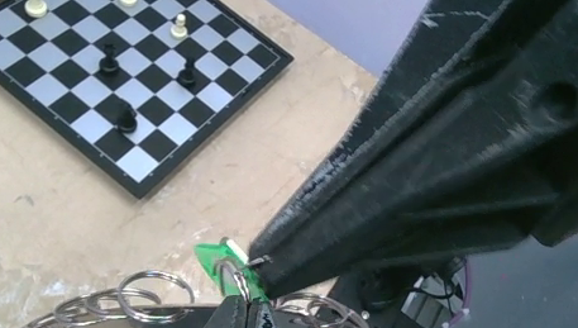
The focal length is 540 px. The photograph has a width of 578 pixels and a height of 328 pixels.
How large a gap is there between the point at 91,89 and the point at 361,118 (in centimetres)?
59.9

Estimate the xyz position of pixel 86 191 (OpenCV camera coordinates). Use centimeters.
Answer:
(-23.1, 3.2, 61.3)

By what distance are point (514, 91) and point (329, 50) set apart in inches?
29.69

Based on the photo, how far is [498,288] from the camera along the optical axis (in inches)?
27.59

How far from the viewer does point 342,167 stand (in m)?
0.129

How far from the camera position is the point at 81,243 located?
1.901 feet

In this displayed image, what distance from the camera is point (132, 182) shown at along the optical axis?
61.7 cm

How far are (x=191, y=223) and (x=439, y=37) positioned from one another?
538 mm

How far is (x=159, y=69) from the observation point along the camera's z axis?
71.1cm

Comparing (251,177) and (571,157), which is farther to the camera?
(251,177)

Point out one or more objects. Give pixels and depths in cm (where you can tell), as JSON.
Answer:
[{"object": "green key", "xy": [214, 260]}, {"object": "chessboard", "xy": [113, 55], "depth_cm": 69.4}, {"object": "small wire ring", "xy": [238, 281]}]

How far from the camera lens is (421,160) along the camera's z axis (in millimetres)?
120

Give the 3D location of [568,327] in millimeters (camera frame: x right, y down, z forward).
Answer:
(369, 215, 703)

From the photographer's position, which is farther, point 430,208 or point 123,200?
point 123,200

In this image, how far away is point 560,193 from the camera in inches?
5.51

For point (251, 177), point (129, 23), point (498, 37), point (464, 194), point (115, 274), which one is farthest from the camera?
point (129, 23)

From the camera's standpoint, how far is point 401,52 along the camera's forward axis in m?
0.127

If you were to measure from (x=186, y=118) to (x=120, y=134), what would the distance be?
8.5cm
